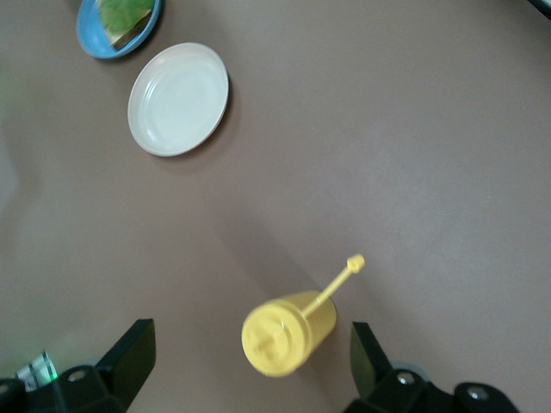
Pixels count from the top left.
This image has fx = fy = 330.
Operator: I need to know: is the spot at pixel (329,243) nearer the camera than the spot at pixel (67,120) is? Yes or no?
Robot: yes
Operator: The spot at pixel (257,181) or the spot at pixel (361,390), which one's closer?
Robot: spot at pixel (361,390)
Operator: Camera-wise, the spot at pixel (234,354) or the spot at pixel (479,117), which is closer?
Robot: spot at pixel (479,117)
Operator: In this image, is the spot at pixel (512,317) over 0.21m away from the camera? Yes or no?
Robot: yes
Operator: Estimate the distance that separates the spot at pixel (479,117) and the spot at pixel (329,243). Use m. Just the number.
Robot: 0.25
